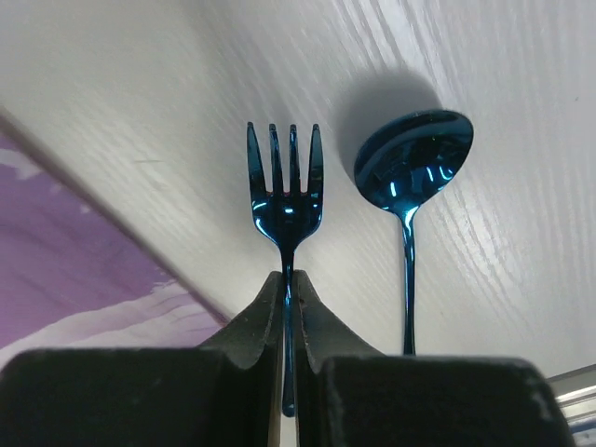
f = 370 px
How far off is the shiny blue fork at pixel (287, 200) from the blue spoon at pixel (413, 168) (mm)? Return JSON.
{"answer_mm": 45}
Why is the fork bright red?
It isn't red; it's shiny dark blue.
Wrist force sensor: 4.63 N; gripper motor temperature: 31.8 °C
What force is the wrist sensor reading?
The wrist force sensor reads 4.63 N.
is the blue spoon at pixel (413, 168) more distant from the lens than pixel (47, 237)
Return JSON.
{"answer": false}
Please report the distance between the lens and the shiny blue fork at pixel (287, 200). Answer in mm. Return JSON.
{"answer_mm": 123}
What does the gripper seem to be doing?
It seems to be picking up or setting down a fork next to a spoon.
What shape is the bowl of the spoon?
A rounded oval
